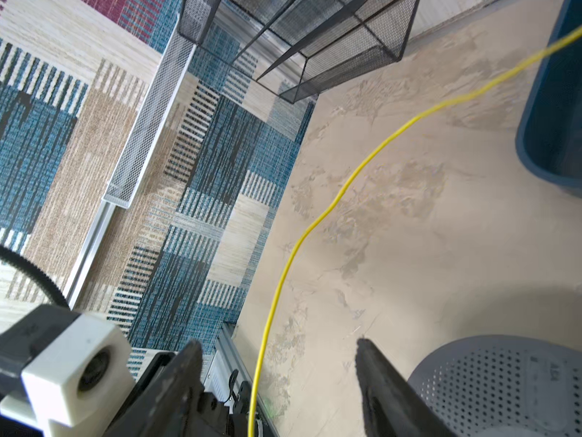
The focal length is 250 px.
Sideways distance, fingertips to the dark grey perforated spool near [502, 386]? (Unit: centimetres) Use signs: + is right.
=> +16.8
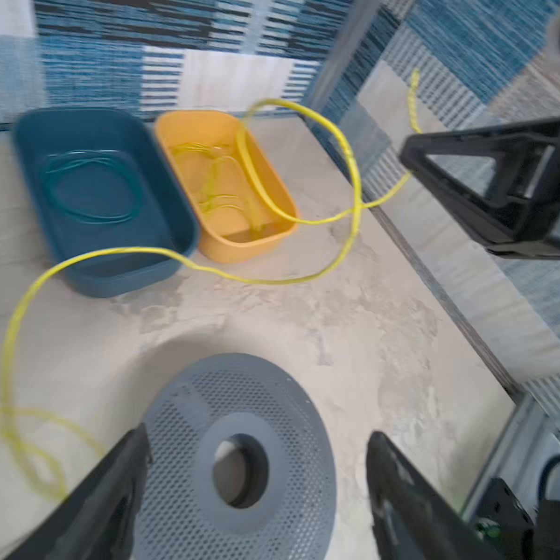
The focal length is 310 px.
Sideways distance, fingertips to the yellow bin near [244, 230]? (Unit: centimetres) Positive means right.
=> -1.4
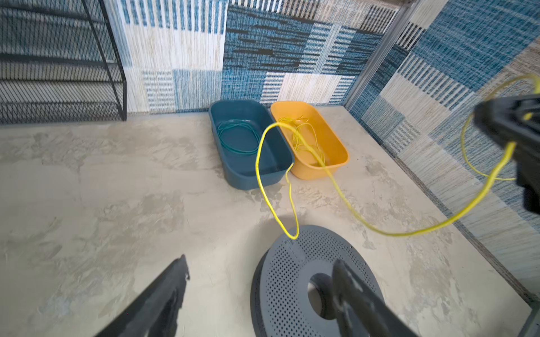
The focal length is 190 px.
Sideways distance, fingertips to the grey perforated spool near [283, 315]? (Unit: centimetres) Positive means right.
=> +3.5
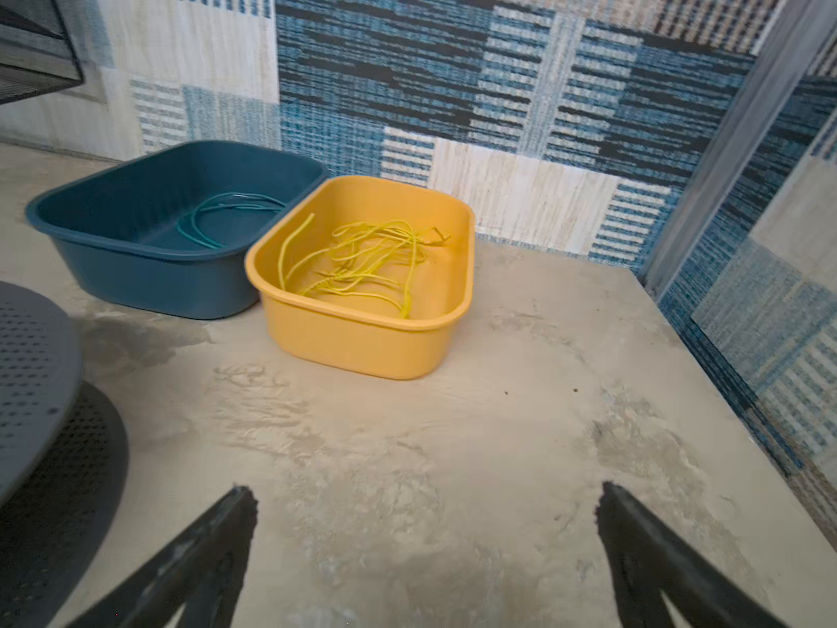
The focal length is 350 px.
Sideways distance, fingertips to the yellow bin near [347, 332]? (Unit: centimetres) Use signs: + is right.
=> -5.1
